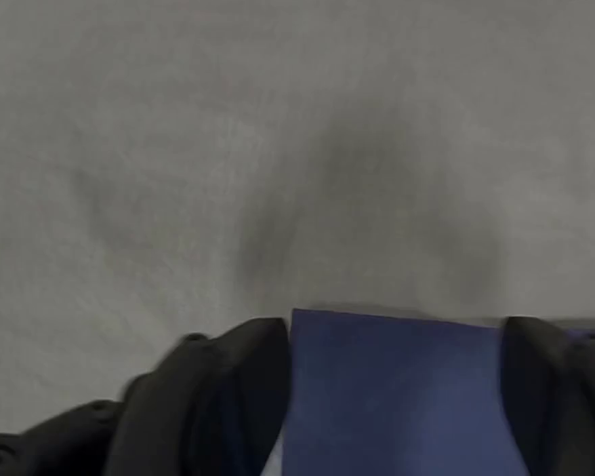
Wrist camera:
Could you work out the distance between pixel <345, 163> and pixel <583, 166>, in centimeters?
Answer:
14.3
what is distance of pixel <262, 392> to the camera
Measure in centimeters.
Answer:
10.4
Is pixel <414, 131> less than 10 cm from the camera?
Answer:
no
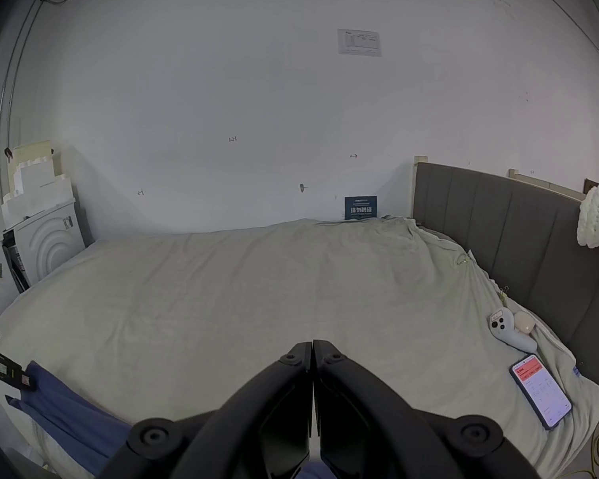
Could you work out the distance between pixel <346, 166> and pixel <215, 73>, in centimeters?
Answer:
86.9
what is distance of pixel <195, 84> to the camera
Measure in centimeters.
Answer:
94.3
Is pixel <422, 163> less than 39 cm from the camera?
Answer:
no
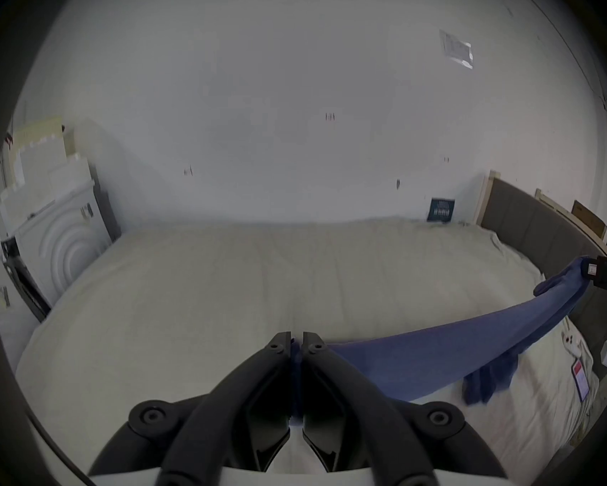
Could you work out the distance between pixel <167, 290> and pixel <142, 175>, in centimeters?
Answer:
71.0
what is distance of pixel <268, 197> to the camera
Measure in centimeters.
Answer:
89.8
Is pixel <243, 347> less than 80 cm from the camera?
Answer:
yes
